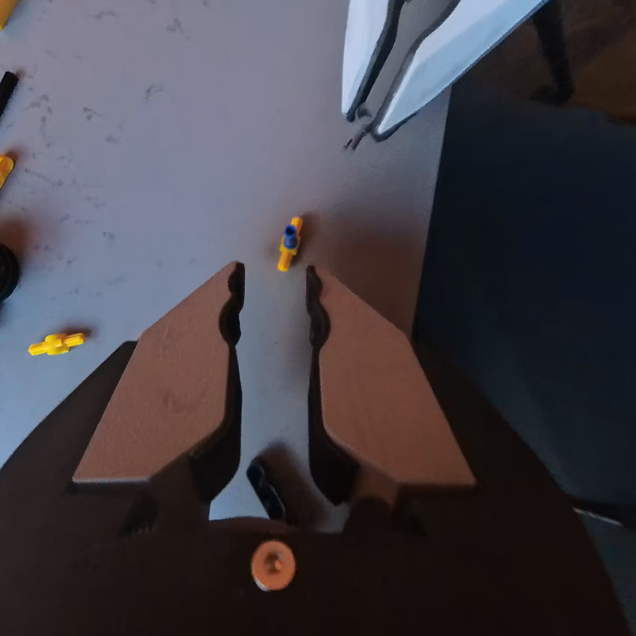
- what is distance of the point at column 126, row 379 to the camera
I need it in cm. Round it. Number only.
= 8
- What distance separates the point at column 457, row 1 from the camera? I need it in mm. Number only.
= 107
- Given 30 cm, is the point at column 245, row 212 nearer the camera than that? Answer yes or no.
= Yes
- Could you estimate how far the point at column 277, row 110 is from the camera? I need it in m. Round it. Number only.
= 0.17
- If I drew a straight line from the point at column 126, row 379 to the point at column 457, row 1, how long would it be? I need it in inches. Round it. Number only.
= 5
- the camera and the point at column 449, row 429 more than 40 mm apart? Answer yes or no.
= Yes
